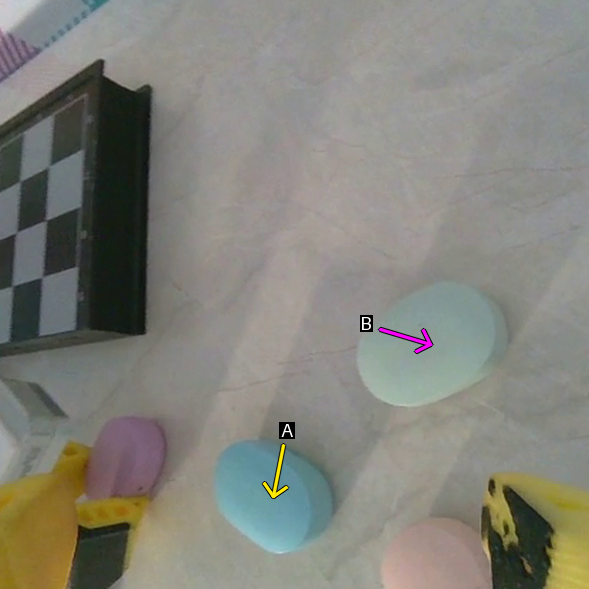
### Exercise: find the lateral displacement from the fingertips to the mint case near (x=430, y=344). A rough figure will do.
Right 6 cm

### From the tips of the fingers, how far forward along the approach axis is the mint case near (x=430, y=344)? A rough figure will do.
12 cm

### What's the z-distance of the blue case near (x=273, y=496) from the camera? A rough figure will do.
25 cm

